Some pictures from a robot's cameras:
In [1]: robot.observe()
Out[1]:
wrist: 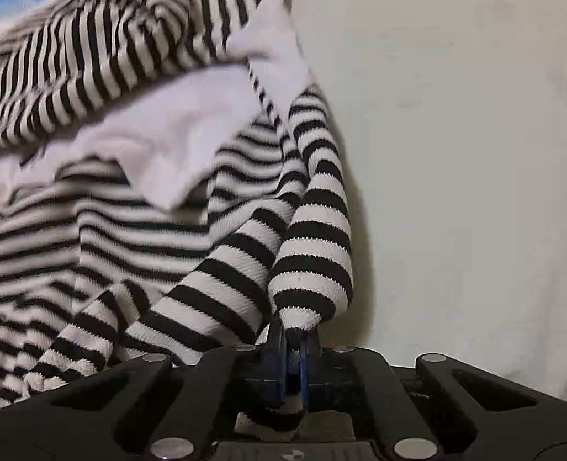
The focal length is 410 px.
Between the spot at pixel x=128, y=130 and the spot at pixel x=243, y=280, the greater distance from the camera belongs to the spot at pixel x=128, y=130.
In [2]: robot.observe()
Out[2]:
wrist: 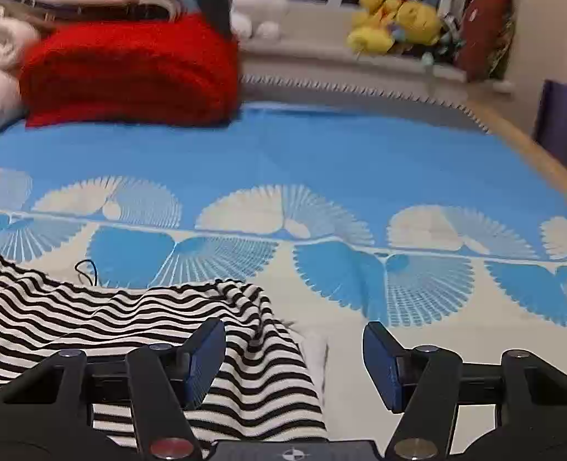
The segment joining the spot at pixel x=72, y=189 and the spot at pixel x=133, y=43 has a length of 39 cm.
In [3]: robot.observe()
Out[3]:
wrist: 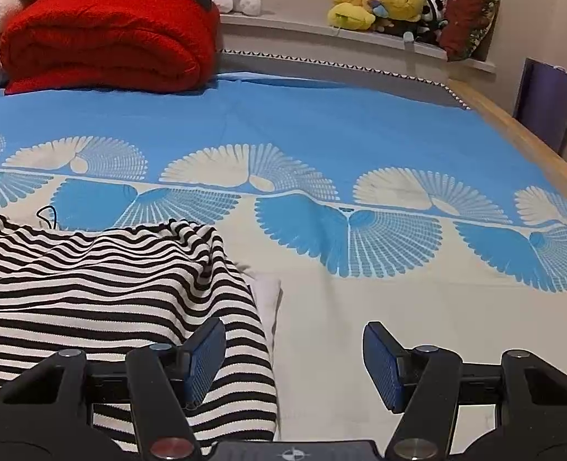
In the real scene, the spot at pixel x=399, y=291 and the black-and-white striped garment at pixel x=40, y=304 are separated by 36 cm, point to point.
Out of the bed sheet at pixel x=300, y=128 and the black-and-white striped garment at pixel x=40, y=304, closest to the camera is the black-and-white striped garment.
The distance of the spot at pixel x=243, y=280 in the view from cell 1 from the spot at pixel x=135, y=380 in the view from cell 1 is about 10 cm.
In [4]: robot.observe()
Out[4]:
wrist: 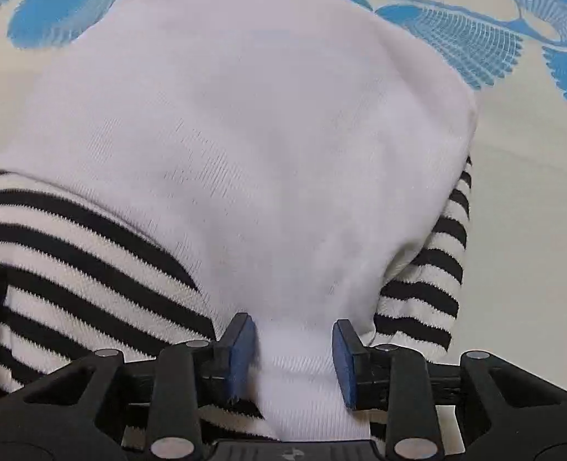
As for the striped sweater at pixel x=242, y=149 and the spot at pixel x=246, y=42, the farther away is the spot at pixel x=246, y=42.
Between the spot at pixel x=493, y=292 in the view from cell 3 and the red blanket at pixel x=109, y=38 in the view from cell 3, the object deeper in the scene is the red blanket at pixel x=109, y=38 in the view from cell 3.
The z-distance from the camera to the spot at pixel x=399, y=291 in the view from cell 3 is 44 cm.
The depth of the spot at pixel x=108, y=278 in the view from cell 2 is 50 cm.
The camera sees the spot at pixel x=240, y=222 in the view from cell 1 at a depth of 21 cm.
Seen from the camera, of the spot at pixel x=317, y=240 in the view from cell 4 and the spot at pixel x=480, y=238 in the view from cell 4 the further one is the spot at pixel x=480, y=238 in the view from cell 4.
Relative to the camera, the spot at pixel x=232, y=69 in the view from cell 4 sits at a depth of 17 cm.
